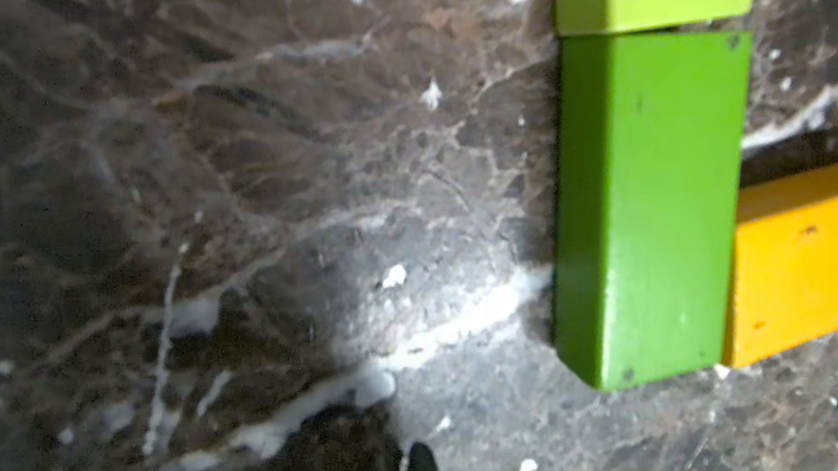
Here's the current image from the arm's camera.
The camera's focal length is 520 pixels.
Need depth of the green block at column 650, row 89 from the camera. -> Roughly 88 millimetres.
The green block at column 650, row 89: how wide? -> Approximately 33 millimetres.
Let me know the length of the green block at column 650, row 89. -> About 60 millimetres.
